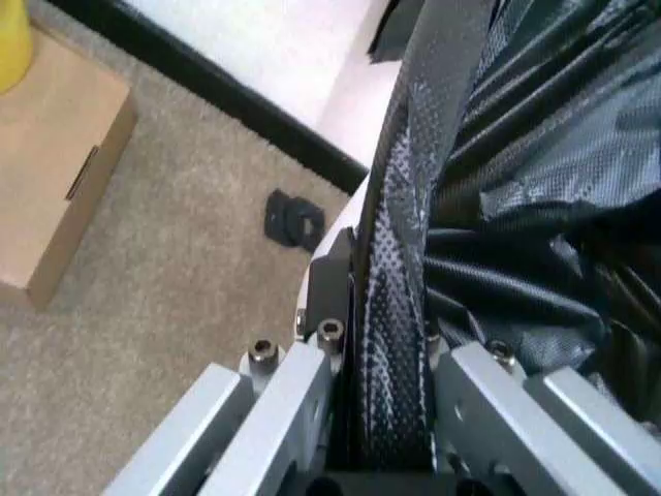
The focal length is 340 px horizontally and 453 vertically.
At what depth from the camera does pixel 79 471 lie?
0.295 m

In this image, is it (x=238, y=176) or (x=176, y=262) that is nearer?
(x=176, y=262)

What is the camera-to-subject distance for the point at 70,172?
0.306m

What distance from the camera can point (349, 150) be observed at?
19.19 inches

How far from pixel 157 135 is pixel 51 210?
15.6cm

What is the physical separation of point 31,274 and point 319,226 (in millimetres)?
327

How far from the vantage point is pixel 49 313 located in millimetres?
316

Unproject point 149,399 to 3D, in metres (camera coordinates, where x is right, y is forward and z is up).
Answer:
(-0.181, 0.336, -0.113)

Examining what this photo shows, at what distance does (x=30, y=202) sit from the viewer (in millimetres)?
284

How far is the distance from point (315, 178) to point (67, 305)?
32.9 centimetres

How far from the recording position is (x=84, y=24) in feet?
1.346

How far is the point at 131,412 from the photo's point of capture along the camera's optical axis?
325mm

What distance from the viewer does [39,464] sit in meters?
0.284

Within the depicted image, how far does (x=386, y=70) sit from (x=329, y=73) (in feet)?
0.226

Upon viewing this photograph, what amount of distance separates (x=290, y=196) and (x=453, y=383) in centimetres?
42.5

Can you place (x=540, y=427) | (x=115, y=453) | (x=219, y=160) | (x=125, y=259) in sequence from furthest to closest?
(x=219, y=160) → (x=125, y=259) → (x=115, y=453) → (x=540, y=427)

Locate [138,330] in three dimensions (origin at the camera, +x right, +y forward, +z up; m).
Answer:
(-0.199, 0.349, -0.062)

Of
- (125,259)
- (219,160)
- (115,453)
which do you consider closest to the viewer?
(115,453)

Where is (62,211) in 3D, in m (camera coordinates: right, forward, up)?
(-0.236, 0.294, 0.026)

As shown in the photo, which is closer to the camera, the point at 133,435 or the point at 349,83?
the point at 133,435

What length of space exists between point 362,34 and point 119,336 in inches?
13.85

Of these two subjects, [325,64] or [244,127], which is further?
[244,127]

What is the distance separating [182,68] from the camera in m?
0.433
